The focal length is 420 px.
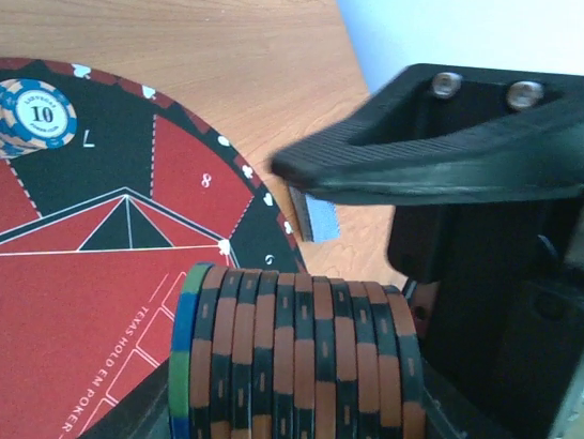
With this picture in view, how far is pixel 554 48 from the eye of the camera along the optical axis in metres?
0.684

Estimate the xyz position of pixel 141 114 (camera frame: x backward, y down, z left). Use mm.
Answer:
(-348, -88, 126)

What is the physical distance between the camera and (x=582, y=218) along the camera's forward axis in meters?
0.111

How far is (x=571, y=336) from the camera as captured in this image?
105 millimetres

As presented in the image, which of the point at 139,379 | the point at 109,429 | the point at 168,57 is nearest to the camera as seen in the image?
the point at 109,429

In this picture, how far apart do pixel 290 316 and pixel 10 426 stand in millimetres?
244

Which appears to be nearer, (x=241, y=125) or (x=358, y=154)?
(x=358, y=154)

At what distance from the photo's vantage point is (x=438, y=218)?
0.438ft

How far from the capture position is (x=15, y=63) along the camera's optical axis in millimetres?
272

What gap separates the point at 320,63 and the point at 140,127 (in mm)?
388

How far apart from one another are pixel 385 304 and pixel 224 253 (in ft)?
1.090

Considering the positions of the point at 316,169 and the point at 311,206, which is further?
the point at 311,206

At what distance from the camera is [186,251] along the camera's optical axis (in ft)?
1.175

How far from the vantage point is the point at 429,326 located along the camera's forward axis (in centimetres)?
15.2

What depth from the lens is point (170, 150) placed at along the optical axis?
1.200 feet

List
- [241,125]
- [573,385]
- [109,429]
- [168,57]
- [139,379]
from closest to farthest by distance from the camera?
[109,429] < [573,385] < [139,379] < [168,57] < [241,125]

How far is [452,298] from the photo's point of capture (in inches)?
5.58

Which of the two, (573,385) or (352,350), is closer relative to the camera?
(352,350)

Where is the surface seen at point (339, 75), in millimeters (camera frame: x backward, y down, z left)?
(-701, -240, -79)

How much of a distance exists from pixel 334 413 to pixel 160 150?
0.329 metres

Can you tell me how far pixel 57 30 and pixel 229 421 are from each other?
337mm

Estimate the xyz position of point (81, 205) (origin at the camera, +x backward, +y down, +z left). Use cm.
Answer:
(-29.0, -1.0, 14.8)

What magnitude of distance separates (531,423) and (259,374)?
92 mm
